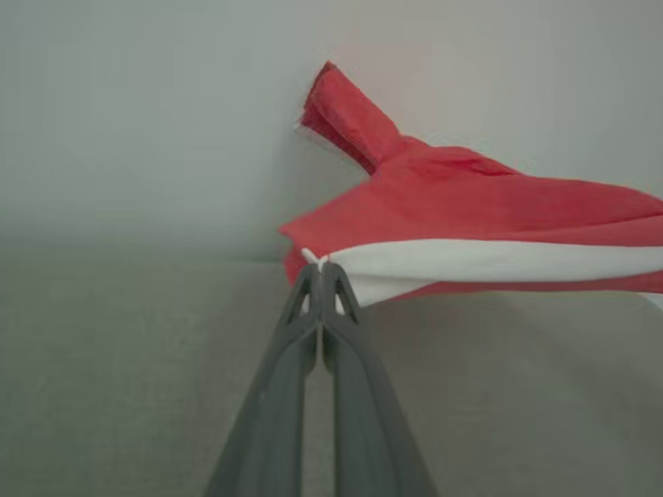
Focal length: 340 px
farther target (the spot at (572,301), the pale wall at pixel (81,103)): spot at (572,301)
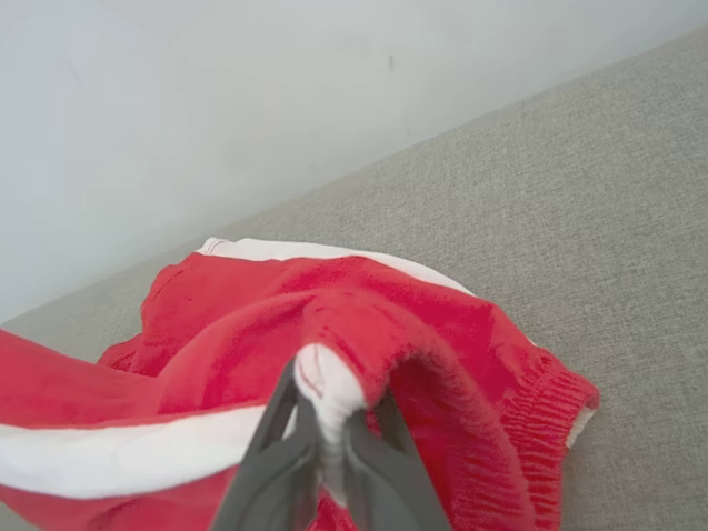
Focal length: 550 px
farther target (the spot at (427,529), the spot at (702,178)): spot at (702,178)
